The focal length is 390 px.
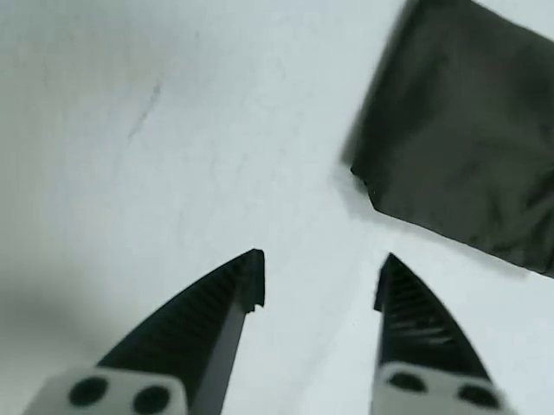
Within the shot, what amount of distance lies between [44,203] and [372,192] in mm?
218

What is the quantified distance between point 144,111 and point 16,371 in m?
0.198

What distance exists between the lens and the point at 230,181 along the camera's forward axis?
27.1cm

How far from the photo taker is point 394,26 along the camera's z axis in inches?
10.88

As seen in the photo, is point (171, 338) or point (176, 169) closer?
point (171, 338)

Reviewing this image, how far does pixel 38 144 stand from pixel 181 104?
0.313 ft

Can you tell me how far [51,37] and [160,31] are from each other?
69mm

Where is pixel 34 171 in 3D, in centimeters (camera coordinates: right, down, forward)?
(-16.4, -2.4, 25.6)

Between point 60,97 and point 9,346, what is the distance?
0.171 metres

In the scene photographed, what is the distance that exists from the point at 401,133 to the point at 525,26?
0.133m

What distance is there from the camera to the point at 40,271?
262 mm

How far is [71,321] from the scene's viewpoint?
267mm

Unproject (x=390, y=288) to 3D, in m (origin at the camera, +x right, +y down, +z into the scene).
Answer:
(0.030, 0.023, 0.112)

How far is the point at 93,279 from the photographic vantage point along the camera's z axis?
0.874 ft

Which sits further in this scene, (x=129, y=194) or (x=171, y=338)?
(x=129, y=194)

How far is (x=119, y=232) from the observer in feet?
0.872

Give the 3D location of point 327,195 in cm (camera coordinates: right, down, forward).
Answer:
(3.0, -0.9, 27.9)

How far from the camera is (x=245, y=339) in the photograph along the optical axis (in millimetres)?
282

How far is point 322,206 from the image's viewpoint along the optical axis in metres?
0.280

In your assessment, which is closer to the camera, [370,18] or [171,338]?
[171,338]

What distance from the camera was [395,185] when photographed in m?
0.259
